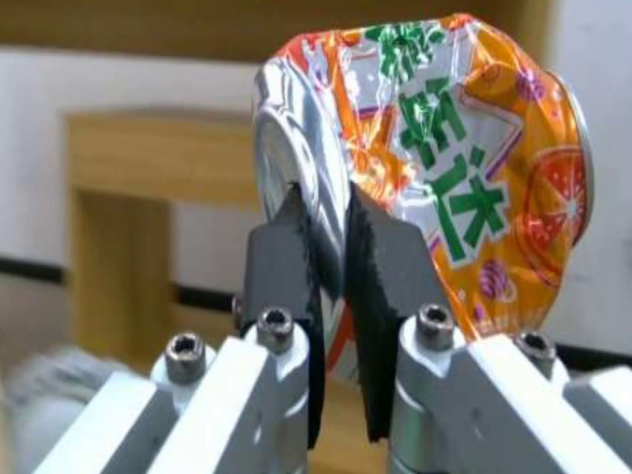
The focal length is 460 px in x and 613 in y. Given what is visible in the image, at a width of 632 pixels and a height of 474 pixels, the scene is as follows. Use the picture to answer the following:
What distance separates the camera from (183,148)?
66.1 cm

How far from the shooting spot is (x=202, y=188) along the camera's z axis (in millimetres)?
671

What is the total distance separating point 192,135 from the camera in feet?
2.150

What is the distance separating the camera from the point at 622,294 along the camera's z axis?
1266mm

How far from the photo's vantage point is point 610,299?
1.271 m

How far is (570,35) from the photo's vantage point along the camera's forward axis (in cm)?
117.4

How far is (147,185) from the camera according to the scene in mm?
677

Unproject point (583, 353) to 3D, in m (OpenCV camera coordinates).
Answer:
(0.739, 0.241, 1.299)

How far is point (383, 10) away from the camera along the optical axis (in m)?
0.782

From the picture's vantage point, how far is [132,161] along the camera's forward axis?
67.1 centimetres

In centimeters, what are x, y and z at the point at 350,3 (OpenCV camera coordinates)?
(6.0, -30.7, 78.8)
